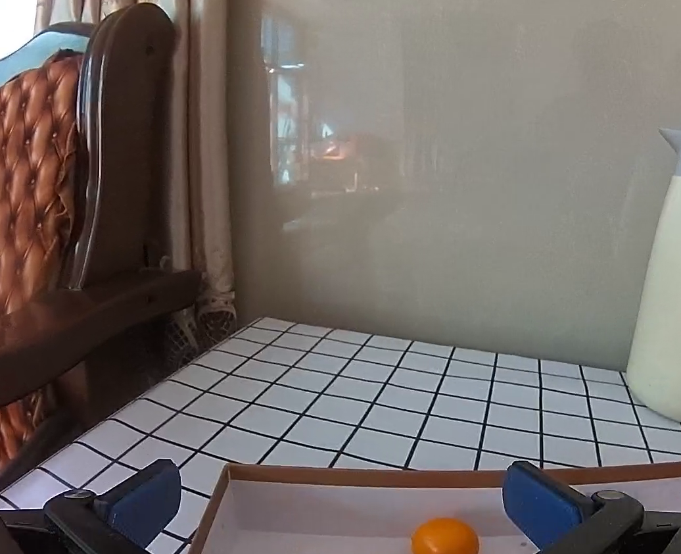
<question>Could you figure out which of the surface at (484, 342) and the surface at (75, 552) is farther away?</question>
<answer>The surface at (484, 342)</answer>
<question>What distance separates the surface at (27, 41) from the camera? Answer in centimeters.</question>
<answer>61.6cm</answer>
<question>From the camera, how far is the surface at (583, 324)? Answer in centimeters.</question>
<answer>50.9cm</answer>
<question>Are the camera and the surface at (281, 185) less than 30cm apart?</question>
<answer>No</answer>
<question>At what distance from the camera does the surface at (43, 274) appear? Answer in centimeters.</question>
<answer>46.8cm</answer>
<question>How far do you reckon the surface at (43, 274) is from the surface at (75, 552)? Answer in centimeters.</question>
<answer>48.9cm</answer>
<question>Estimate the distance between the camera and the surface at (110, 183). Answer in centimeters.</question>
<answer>49.7cm</answer>
